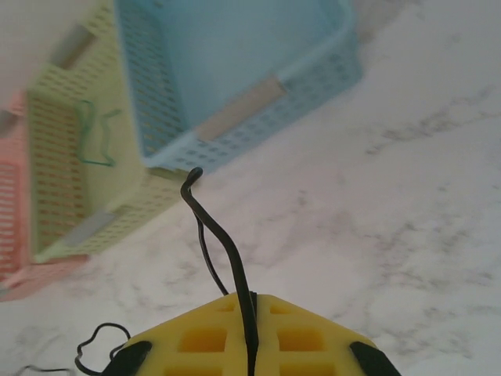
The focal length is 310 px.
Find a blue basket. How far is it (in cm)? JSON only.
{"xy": [223, 72], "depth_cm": 36.2}
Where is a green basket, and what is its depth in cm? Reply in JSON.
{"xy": [88, 204], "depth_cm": 45.1}
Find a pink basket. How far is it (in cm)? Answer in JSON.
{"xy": [23, 277], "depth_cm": 38.4}
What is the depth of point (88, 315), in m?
0.417
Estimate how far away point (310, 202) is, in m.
0.280
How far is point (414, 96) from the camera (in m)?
0.250
